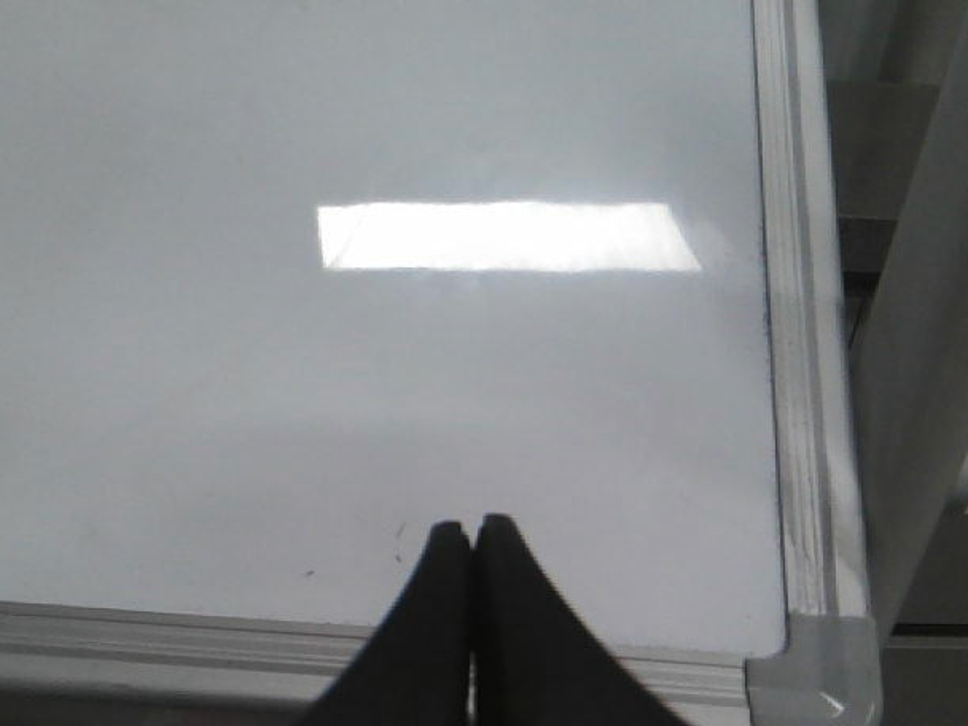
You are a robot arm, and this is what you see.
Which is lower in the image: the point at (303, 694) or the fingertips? the point at (303, 694)
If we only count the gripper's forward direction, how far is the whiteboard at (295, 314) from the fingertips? ~11.7 centimeters
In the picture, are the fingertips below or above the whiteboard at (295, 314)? below
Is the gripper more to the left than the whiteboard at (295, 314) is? no
